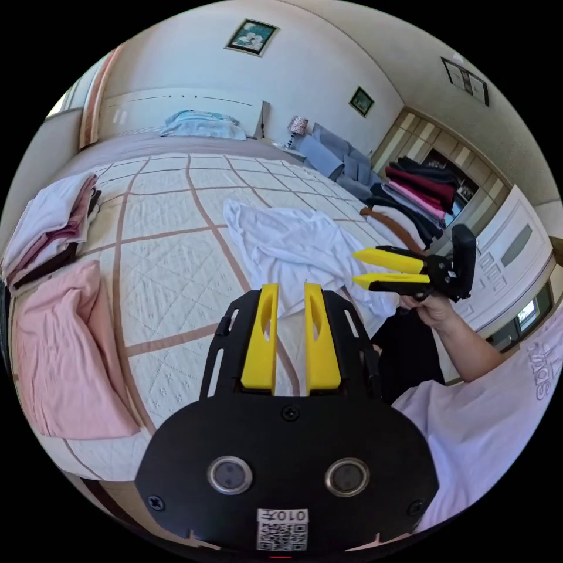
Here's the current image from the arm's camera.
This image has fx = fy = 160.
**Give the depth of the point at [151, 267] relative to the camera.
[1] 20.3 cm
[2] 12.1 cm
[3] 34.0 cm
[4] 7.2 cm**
[1] 20.3 cm

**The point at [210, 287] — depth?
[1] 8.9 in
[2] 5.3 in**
[1] 8.9 in

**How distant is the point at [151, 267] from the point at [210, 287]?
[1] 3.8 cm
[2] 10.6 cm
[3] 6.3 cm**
[2] 10.6 cm

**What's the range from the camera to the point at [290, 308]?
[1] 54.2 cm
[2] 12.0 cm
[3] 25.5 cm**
[3] 25.5 cm

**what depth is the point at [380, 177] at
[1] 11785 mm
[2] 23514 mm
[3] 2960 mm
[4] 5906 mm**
[3] 2960 mm

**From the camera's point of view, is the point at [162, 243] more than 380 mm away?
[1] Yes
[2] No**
[2] No

